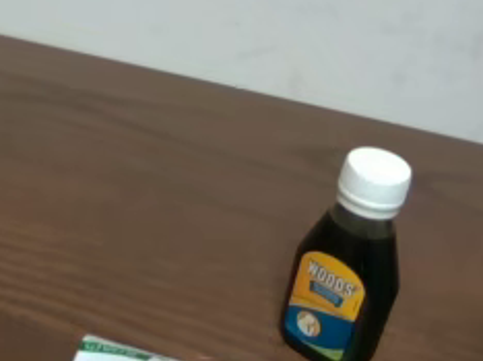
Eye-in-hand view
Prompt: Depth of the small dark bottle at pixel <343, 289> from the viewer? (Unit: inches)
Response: 12.4

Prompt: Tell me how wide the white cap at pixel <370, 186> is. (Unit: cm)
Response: 3.0

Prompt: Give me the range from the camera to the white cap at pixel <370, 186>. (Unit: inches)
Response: 11.4

